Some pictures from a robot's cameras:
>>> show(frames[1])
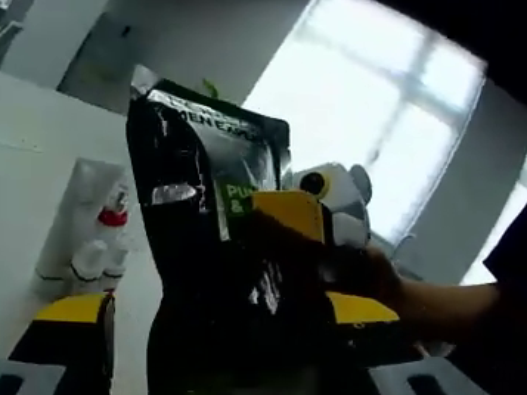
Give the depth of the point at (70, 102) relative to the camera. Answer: 1.05 meters
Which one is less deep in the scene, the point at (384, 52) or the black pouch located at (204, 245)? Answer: the black pouch located at (204, 245)
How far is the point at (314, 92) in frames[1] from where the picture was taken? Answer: 2.56 meters
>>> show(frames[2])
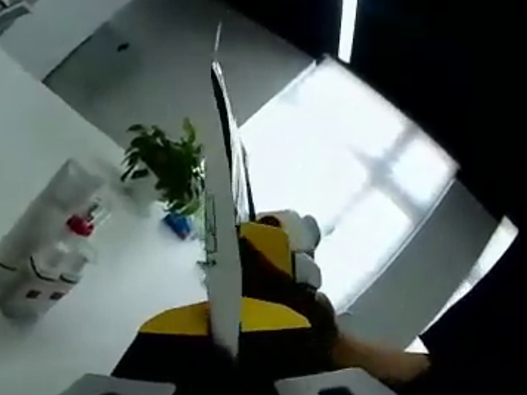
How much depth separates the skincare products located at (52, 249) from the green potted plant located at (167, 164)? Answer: 0.83 meters
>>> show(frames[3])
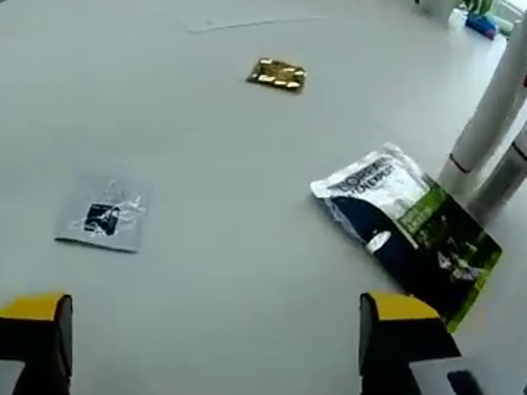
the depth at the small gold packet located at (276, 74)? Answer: 0.35 meters
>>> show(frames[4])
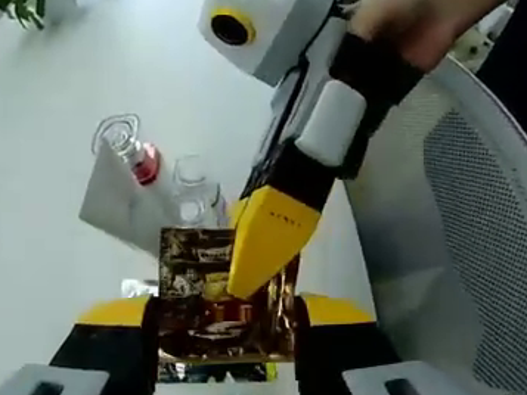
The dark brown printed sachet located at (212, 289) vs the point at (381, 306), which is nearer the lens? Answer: the dark brown printed sachet located at (212, 289)
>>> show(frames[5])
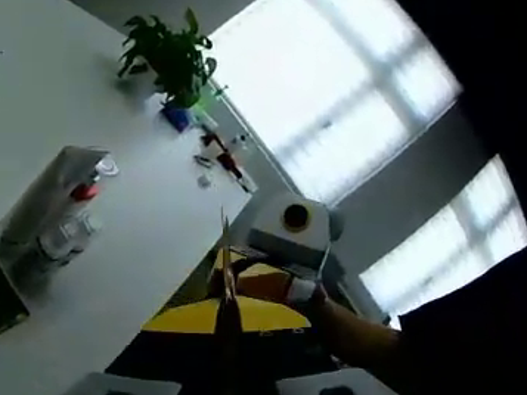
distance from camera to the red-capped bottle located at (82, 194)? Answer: 0.29 meters
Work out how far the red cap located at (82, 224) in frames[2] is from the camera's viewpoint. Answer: 0.31 meters
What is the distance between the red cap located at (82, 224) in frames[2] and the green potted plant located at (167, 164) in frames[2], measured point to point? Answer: 0.80 meters
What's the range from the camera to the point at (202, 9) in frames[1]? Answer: 2.81 meters
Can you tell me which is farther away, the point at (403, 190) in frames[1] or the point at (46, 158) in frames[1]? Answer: the point at (403, 190) in frames[1]
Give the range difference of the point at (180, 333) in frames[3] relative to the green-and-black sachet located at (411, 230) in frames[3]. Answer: -0.06 meters
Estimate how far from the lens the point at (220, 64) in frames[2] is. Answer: 2.99 meters
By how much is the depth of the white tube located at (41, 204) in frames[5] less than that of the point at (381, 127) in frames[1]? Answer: 2.17 meters
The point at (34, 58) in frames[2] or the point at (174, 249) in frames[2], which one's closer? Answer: the point at (174, 249) in frames[2]
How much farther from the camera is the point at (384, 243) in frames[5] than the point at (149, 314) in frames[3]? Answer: 2.40 meters
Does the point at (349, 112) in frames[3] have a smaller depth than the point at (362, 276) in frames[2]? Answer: yes
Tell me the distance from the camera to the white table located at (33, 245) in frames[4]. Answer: 0.35 meters
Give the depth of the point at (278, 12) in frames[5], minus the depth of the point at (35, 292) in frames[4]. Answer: 2.02 meters
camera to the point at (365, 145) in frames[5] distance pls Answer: 2.47 meters
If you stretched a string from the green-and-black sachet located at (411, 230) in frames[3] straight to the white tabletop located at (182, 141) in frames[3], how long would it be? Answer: 0.20 meters
